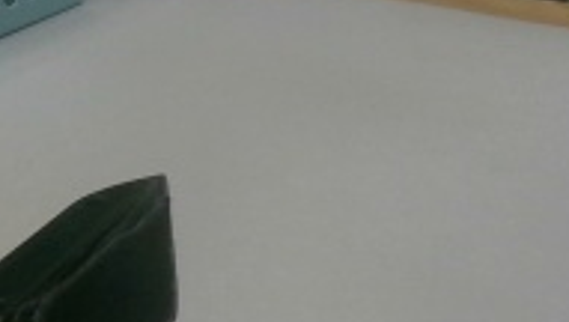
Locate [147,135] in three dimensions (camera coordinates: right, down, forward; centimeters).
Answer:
(-6.9, -1.3, 35.3)

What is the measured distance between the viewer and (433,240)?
26.4 centimetres

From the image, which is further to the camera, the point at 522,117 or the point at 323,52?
the point at 323,52

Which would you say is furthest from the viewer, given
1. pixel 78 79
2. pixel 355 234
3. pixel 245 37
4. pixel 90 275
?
pixel 245 37

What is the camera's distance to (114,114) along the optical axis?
1.227 ft

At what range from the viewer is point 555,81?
35.9 centimetres

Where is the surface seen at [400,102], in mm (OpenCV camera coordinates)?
(65, -32, 355)

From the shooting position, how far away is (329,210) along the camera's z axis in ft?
0.943

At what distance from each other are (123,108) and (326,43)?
134mm

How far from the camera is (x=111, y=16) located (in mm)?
490

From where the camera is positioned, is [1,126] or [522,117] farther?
[1,126]

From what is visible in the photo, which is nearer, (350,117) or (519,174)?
(519,174)

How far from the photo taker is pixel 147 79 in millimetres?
406

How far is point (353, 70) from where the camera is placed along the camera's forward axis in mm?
393

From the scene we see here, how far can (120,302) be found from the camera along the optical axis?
0.252ft

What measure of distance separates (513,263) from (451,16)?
0.242m

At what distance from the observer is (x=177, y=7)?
491 mm

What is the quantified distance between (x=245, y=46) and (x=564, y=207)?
0.778ft

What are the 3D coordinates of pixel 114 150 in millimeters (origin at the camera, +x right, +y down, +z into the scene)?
(-84, -5, 344)

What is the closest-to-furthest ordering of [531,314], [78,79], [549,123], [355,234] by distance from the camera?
[531,314] < [355,234] < [549,123] < [78,79]

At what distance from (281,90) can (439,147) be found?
106 mm

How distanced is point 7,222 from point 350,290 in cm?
15.9

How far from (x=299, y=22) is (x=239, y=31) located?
4.1 cm
